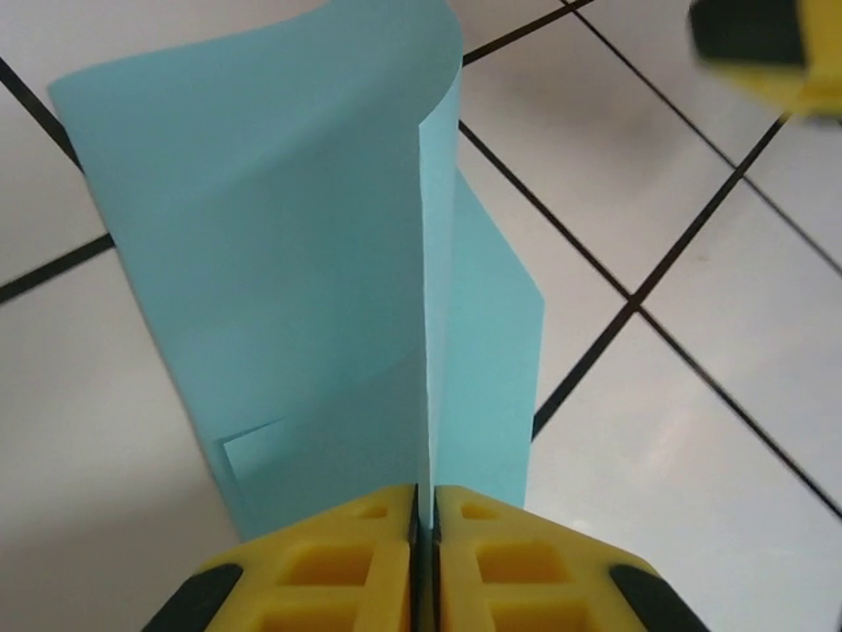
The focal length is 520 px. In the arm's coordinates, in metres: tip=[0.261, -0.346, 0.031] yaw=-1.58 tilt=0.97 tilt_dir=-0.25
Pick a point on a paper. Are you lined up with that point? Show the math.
Paper: pixel (270, 167)
Going straight down, the gripper lands at: (389, 521)
Gap right in the image ≈ -0.037 m
Gap up in the image ≈ 0.087 m
Image right, in the arm's axes = (cos(yaw), sin(yaw)) = (cos(-1.58), sin(-1.58)) = (-0.009, -1.000)
Image up, in the arm's axes = (-sin(yaw), cos(yaw)) = (1.000, -0.009)
Move = gap right · image right + gap up · image up = -0.037 · (-0.009, -1.000) + 0.087 · (1.000, -0.009) = (0.087, 0.036) m
Target = tip + move = (0.261, -0.346) + (0.087, 0.036) = (0.348, -0.310) m
Length of the move = √(0.087² + 0.036²) = 0.094 m
Lined up (within 0.02 m)? 0.094 ≥ 0.02, so no
